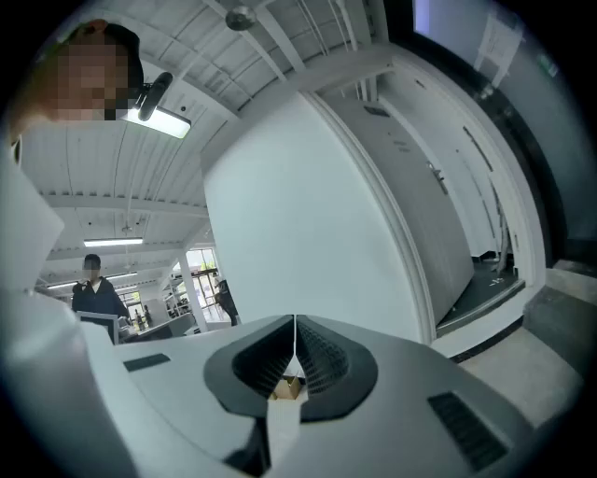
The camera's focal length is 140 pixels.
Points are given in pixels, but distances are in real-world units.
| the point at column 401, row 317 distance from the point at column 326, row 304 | 48.4 cm |
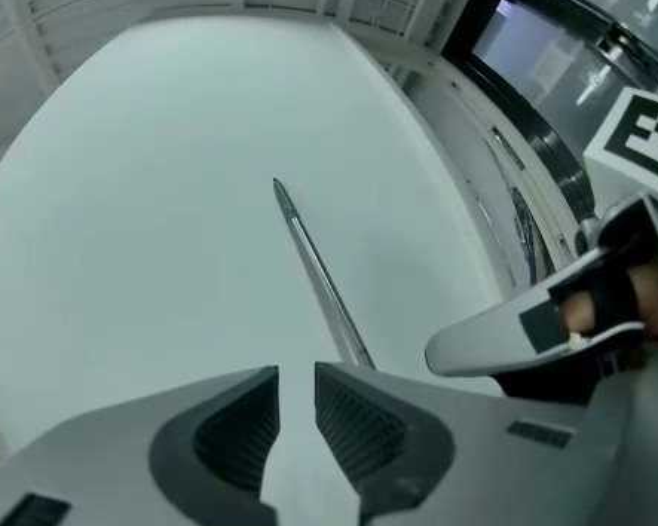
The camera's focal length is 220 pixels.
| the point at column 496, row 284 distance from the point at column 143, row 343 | 67.0 cm |
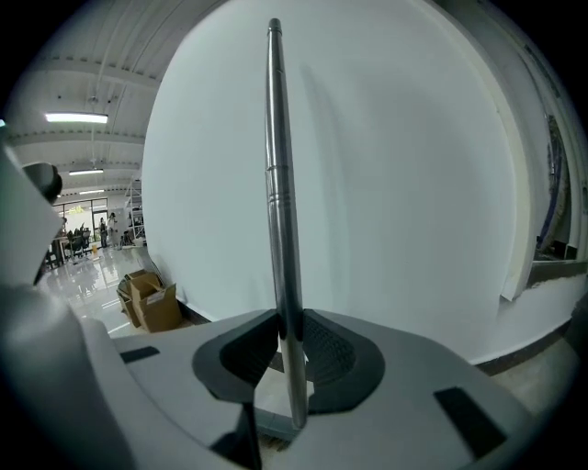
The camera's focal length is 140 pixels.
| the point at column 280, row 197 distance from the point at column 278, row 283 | 6.5 cm |
